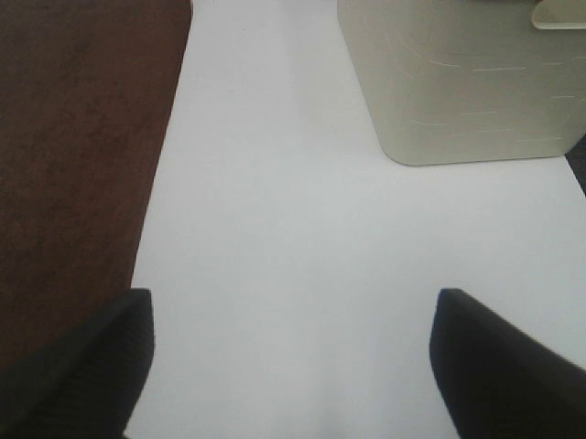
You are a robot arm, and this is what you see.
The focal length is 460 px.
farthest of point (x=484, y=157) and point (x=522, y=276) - Point (x=484, y=157).
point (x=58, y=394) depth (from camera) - 74 mm.
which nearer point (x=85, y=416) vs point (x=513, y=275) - Point (x=85, y=416).
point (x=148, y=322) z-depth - 117 mm.
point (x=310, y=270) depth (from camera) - 393 mm.
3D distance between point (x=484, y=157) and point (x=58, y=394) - 463 mm.
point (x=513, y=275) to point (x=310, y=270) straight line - 173 mm.
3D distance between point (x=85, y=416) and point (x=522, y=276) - 390 mm.
